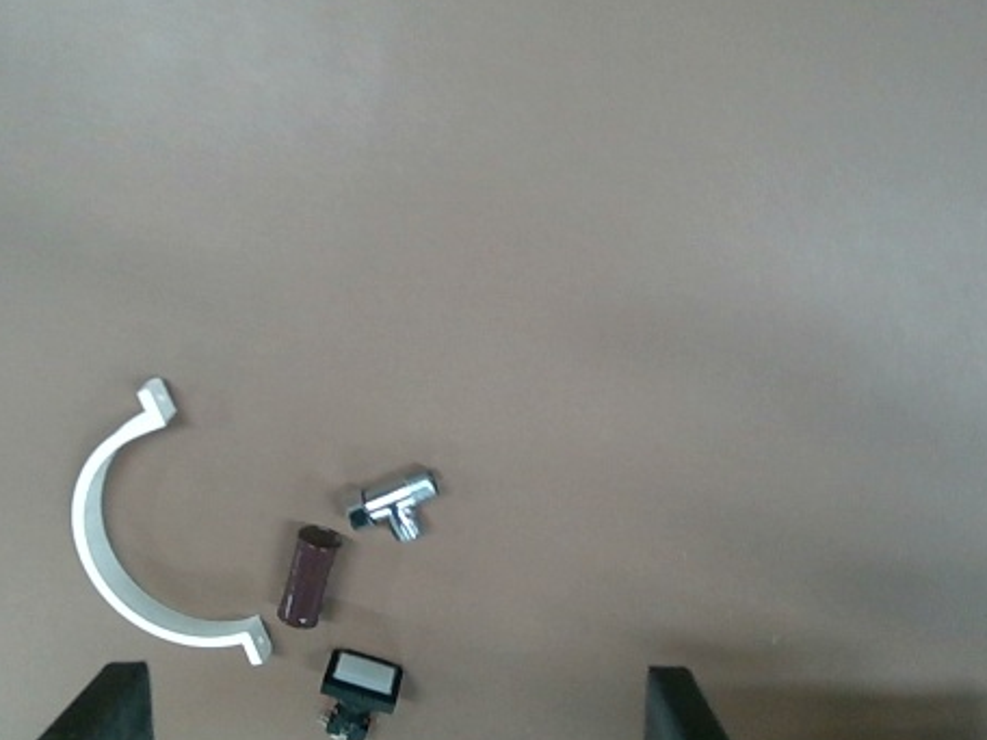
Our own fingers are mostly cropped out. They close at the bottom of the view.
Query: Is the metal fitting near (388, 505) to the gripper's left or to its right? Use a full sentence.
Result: To grasp the metal fitting near (388, 505), the jaws have to slide left.
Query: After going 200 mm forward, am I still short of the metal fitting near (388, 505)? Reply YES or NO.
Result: YES
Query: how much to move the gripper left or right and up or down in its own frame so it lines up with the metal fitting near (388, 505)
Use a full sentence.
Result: The sideways and vertical offset from the gripper's axis to the metal fitting near (388, 505) is 29 mm left and 38 mm down.
